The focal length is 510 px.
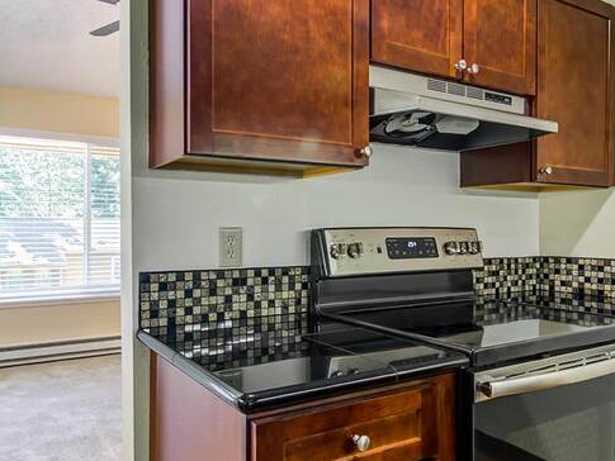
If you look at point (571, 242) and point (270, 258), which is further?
point (571, 242)

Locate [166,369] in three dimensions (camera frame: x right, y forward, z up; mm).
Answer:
(-365, 1292, -359)

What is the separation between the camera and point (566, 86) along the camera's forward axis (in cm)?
198

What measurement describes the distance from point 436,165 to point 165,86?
1178 millimetres

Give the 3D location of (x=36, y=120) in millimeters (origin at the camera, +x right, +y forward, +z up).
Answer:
(-2365, 4285, 956)

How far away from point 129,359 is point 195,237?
1.32 ft

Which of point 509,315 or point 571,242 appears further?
point 571,242

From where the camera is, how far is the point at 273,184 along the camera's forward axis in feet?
5.49

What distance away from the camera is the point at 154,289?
1.44 m

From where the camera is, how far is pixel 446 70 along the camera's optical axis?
64.3 inches

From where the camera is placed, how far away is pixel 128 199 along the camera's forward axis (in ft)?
4.67

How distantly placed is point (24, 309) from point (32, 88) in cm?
191

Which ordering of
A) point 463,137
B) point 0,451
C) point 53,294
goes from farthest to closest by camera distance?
point 53,294, point 0,451, point 463,137

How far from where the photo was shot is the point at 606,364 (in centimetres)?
142

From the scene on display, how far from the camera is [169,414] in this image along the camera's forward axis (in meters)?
1.28

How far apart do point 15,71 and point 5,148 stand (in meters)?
0.75

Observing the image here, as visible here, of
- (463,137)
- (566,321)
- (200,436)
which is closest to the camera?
(200,436)

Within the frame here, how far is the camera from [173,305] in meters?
1.46

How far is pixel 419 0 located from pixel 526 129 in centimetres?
56

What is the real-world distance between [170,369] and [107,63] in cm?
310

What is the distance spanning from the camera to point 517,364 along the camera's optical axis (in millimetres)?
1271

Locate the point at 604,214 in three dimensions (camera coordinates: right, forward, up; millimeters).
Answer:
(1249, 2254, 66)
